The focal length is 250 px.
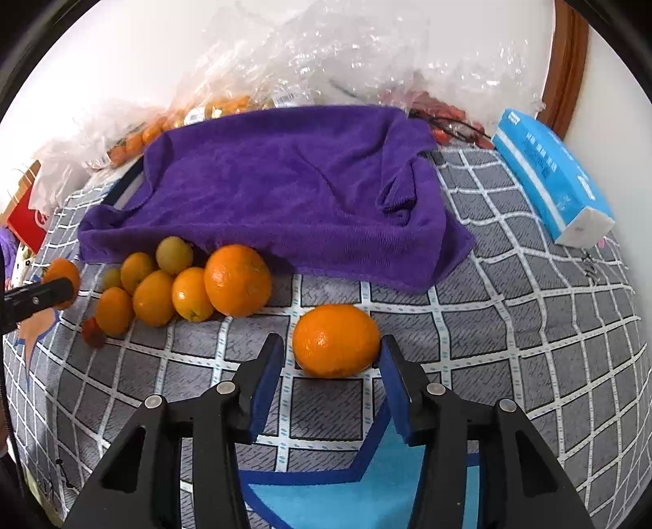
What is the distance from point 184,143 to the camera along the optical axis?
26.3 cm

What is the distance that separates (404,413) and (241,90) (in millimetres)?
430

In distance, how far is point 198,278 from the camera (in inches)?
5.25

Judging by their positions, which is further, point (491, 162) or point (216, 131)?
point (216, 131)

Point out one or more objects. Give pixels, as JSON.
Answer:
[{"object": "red box", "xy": [29, 216]}, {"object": "blue tissue pack", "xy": [550, 179]}]

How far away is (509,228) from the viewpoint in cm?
16.3

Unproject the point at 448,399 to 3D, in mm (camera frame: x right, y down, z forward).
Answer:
(36, 37, 63)

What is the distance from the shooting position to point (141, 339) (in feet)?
0.446

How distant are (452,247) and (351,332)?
9.7 centimetres

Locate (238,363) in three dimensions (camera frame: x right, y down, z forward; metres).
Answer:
(-0.052, 0.049, 0.129)

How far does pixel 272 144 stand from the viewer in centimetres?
24.5

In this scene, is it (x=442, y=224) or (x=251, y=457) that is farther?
(x=442, y=224)

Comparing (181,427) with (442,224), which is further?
(442,224)

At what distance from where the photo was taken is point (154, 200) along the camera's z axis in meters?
0.215

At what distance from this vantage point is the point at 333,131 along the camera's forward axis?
0.246 metres

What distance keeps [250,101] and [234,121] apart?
0.053m

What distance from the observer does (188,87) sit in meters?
0.274

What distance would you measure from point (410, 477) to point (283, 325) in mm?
109
